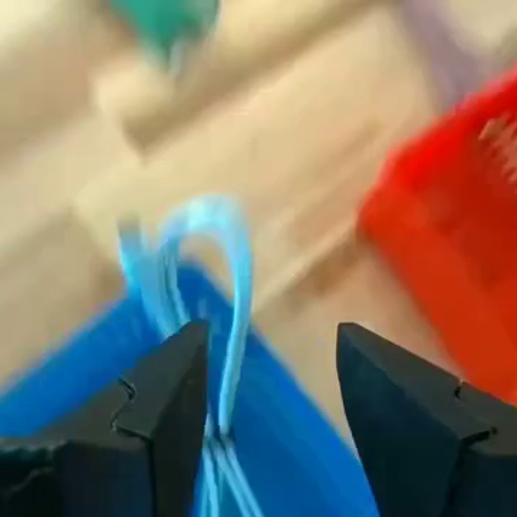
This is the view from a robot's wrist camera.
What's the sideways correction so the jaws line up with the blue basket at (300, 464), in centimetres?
2.0 right
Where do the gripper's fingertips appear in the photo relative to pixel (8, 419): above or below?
above
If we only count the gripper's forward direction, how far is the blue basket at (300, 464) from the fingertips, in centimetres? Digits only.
5.9
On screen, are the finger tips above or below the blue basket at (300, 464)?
above
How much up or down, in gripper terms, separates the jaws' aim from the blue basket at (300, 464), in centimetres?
9.2 down
